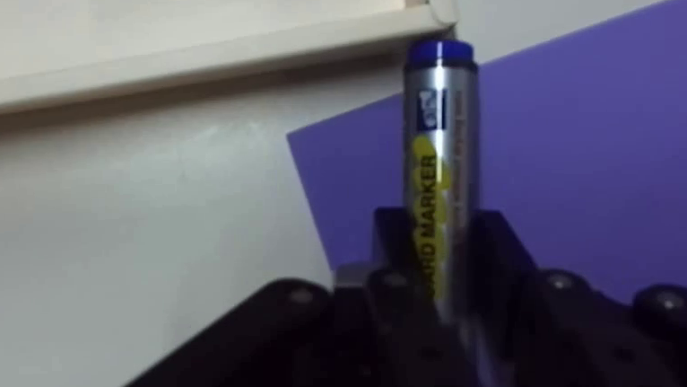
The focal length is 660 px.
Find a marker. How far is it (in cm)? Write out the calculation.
Position in the image: (441, 97)
Opposite edges: (404, 182), (475, 182)
Span in pixels = 475 - 404 = 71 px
Physical span ≈ 1.7 cm
Distance = focal length · physical span / span in pixels = 660 · 1.7 / 71 = 15.8 cm
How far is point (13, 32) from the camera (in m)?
0.18
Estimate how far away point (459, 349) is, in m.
0.10
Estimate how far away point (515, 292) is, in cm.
13.7
